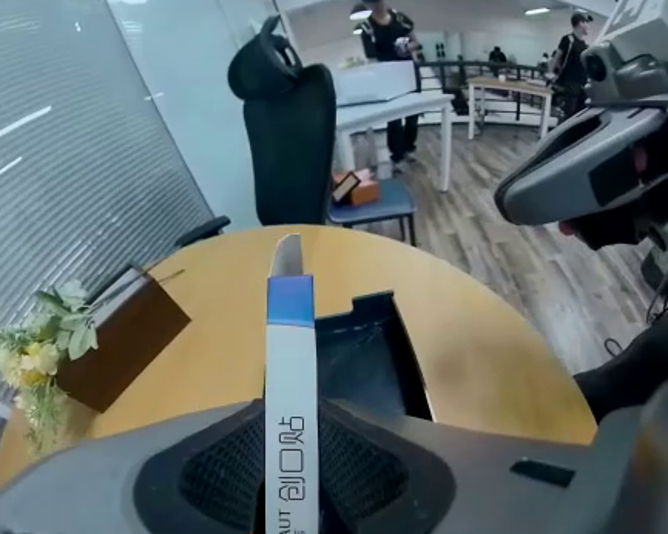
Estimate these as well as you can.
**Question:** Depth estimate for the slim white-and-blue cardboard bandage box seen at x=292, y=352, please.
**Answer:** About 9.6 centimeters from the camera.

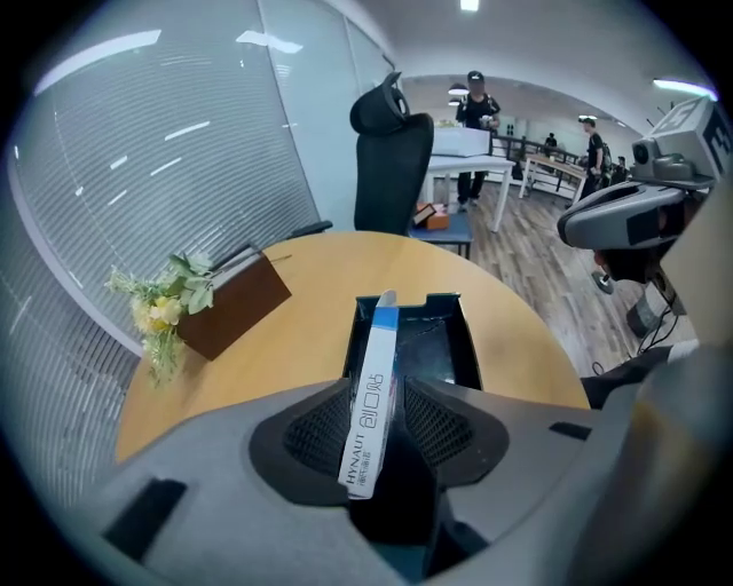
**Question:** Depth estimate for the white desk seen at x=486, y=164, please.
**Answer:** About 99.5 centimeters from the camera.

